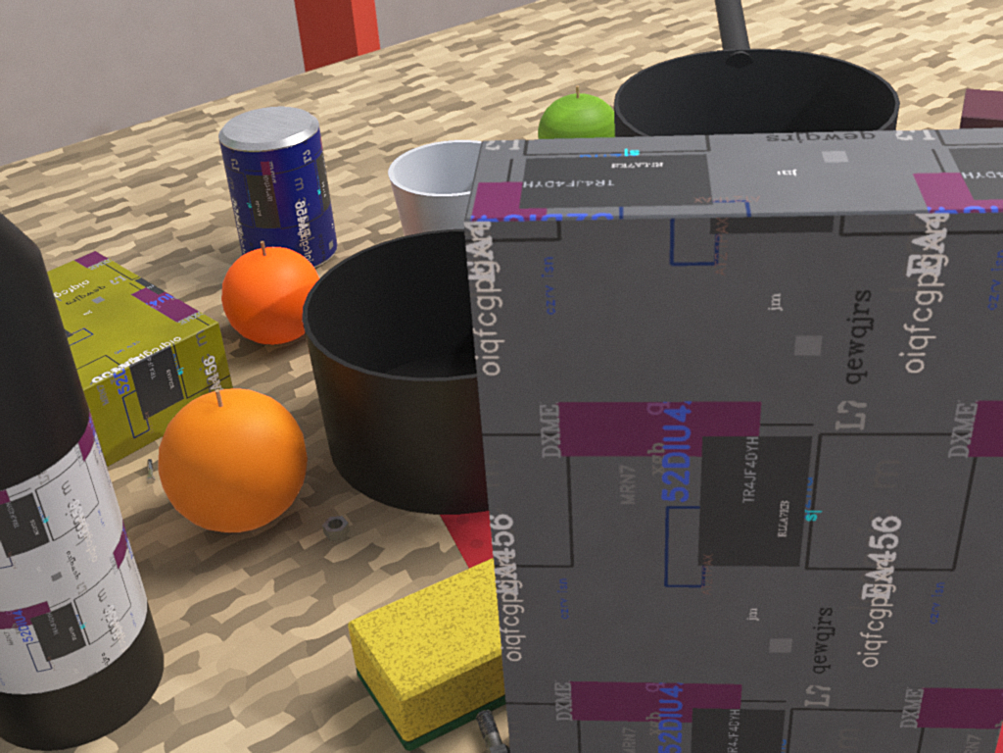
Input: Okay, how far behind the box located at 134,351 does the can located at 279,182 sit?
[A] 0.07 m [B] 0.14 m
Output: B
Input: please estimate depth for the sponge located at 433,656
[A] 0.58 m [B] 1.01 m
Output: A
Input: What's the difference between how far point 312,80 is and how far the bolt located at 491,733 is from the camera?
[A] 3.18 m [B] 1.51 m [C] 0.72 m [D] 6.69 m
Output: C
